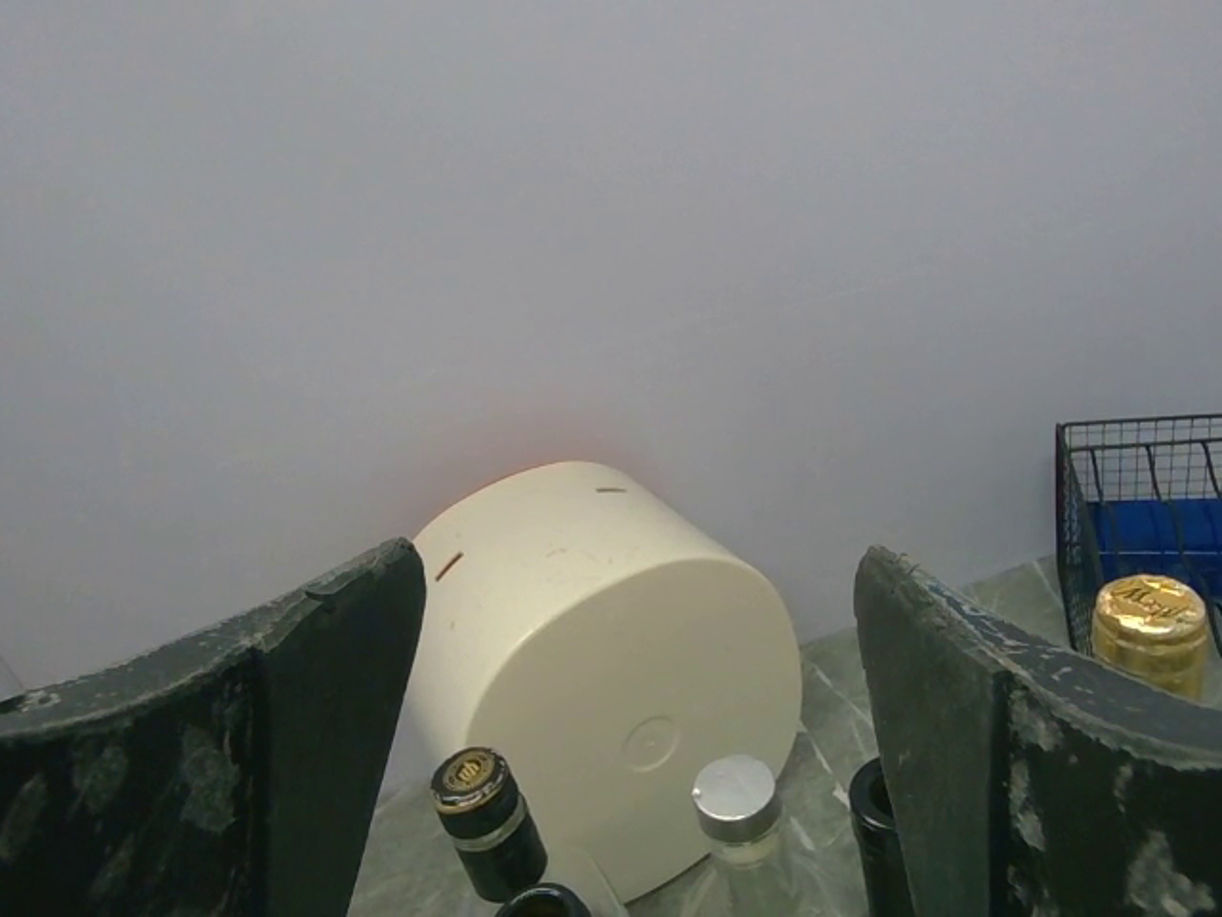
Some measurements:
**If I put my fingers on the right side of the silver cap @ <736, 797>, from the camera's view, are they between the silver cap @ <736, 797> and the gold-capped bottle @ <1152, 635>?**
yes

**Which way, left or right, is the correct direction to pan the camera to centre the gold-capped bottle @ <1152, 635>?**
right

